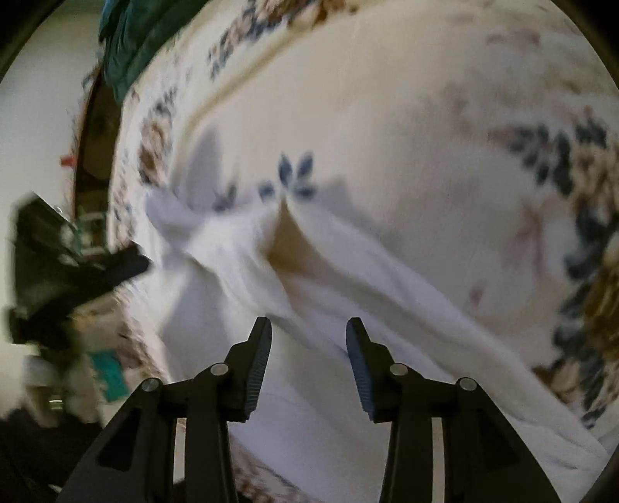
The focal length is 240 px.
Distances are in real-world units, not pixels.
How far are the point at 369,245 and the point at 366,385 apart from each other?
0.240 ft

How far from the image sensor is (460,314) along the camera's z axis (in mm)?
101

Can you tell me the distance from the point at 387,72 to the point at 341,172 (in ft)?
0.231

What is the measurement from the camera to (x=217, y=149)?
0.195 metres

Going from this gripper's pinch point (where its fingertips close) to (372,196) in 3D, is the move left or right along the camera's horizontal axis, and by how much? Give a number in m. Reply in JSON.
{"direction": "right", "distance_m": 0.033}

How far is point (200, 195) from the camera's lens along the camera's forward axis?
0.217m

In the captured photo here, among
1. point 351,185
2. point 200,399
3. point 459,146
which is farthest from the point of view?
point 351,185

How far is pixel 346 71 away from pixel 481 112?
0.086m

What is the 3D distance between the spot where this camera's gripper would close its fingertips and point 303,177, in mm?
92

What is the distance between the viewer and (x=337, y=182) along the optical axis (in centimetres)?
13.2

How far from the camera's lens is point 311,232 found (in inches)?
5.66

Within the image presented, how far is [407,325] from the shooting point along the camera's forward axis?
11.9 cm

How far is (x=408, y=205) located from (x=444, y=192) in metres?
0.020

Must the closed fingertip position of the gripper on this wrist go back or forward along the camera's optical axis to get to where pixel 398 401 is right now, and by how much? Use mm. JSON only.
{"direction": "back", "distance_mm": 66}

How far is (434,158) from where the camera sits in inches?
3.86

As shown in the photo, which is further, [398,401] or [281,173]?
[281,173]

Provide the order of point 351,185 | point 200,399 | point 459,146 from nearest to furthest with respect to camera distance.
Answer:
point 200,399 → point 459,146 → point 351,185

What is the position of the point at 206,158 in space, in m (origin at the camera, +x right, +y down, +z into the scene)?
(-0.101, -0.104, 0.206)

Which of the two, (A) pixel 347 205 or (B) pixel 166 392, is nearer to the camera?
(B) pixel 166 392

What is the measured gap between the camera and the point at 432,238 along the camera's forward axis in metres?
0.106

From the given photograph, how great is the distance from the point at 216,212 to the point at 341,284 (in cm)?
13.4

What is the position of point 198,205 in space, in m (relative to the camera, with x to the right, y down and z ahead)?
(-0.111, -0.058, 0.220)

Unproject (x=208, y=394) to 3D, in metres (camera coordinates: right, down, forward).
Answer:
(-0.032, 0.043, 0.064)

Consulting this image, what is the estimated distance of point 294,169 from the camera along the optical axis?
0.487ft

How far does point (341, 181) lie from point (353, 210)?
1.9 centimetres

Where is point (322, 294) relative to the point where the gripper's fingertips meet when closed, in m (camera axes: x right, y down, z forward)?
(0.008, -0.017, 0.018)

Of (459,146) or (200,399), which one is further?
(459,146)
